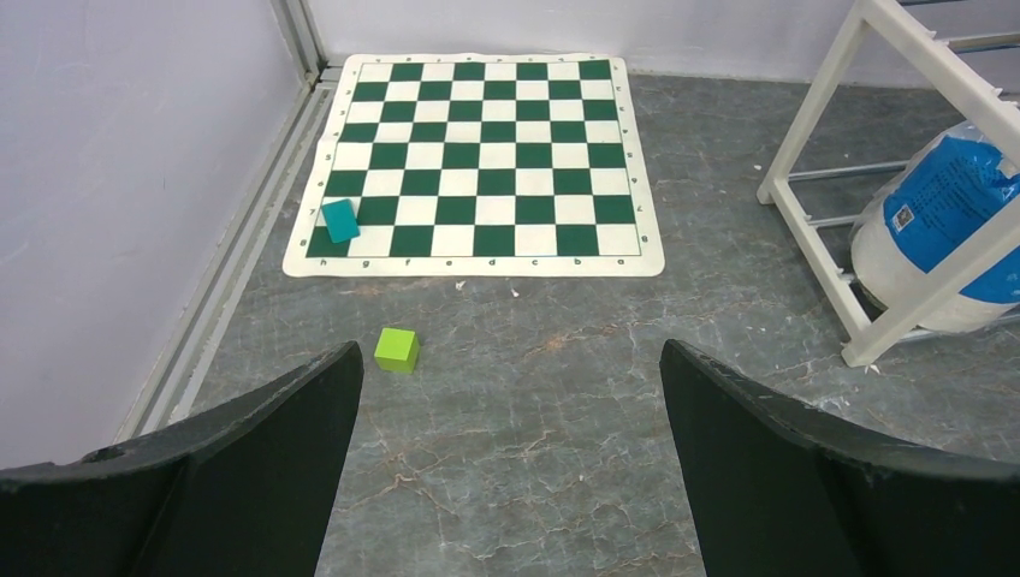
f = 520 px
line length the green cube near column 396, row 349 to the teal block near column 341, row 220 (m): 0.148
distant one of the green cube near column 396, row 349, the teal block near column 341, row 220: teal block
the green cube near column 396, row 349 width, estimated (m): 0.032
